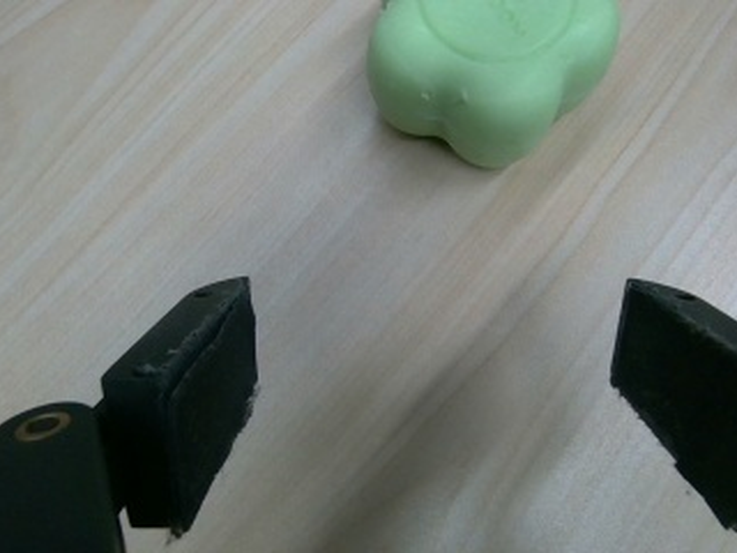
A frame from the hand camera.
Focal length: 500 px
Query: which of the point at (567, 521) and the point at (560, 132) does the camera see from farther away
Answer in JSON.
Result: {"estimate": "point at (560, 132)"}
Query: How far off is the point at (450, 220) from whoever took this picture (centimetres)? Round it. Answer in JSON.
Result: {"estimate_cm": 14}
Query: What depth would a depth sensor at the camera report for the point at (120, 226) (centimetres)? Round it. Answer in JSON.
Result: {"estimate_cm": 15}
